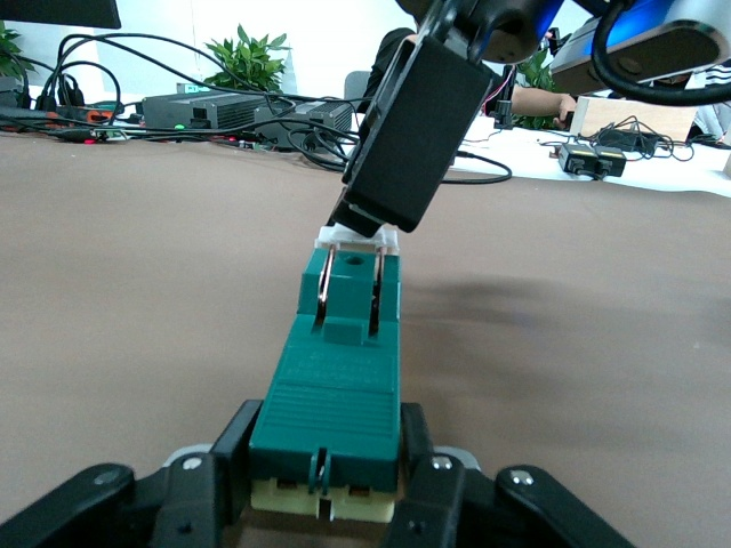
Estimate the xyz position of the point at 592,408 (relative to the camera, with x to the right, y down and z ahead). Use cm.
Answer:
(9.8, 5.6, 19.2)

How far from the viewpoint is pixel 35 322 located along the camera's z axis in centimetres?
21.9

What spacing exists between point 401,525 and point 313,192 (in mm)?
403

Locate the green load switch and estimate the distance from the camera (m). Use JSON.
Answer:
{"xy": [337, 388], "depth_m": 0.146}

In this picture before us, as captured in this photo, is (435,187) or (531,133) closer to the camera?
(435,187)

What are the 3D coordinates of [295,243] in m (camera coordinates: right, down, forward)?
(-0.055, -0.027, 0.333)

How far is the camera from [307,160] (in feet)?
1.927

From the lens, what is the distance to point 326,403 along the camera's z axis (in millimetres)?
140

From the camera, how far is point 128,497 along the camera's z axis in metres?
0.106

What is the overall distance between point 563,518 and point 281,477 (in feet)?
0.247

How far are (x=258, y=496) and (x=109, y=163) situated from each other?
1.624ft

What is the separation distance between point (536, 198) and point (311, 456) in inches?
17.98

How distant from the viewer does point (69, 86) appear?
70.9 cm

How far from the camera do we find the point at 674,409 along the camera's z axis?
196mm

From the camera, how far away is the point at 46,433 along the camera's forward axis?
15.8 centimetres

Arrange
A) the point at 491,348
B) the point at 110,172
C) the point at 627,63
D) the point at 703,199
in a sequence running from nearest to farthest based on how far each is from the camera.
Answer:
the point at 627,63 < the point at 491,348 < the point at 110,172 < the point at 703,199

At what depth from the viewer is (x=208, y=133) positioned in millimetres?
624

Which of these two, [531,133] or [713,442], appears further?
[531,133]
